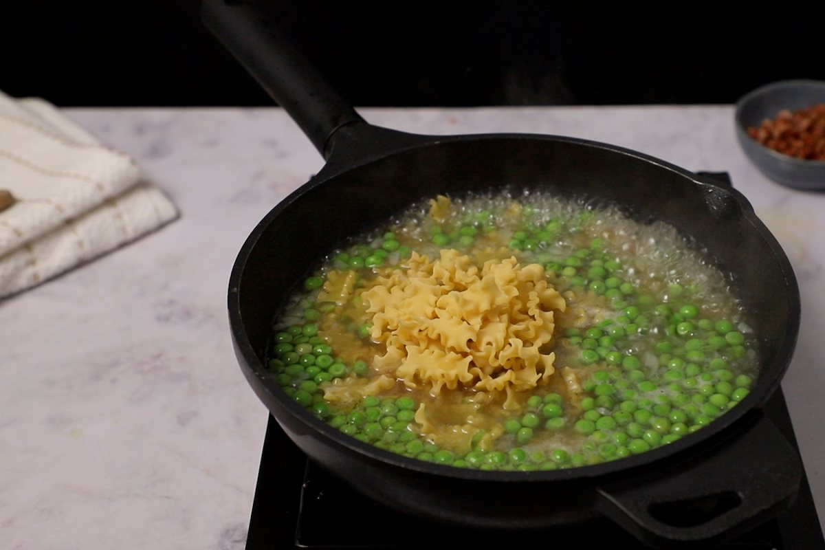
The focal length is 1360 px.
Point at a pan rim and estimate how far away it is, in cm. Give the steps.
Position in the image: (467, 474)
Edge pixels: (227, 304), (788, 358)
Span in pixels = sqrt((788 - 227)**2 + (358 - 304)**2) = 564 px
True span ~ 27.5 cm
Distance = focal length * true span / span in pixels = 1360 * 27.5 / 564 = 66.3 cm
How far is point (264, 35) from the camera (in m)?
0.881
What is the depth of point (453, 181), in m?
0.899
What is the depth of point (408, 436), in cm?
74.9
